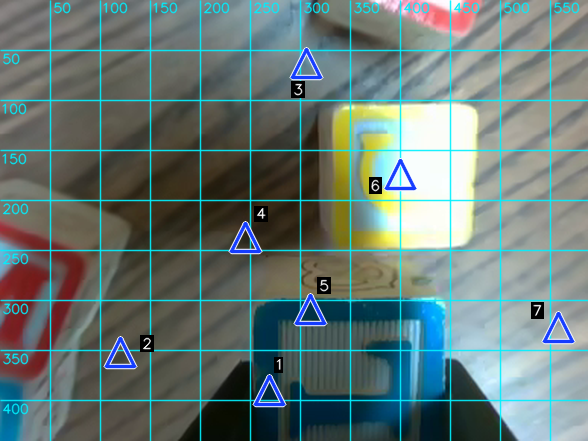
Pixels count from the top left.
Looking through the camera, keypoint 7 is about 14.2 centimeters away.
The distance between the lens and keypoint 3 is 12.5 centimeters.
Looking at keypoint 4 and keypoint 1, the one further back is keypoint 4.
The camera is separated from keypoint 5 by 7.5 centimeters.
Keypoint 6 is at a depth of 10.0 centimeters.
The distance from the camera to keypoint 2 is 14.0 centimeters.
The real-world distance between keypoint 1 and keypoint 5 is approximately 1.4 centimeters.
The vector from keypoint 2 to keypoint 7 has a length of 12.7 centimeters.
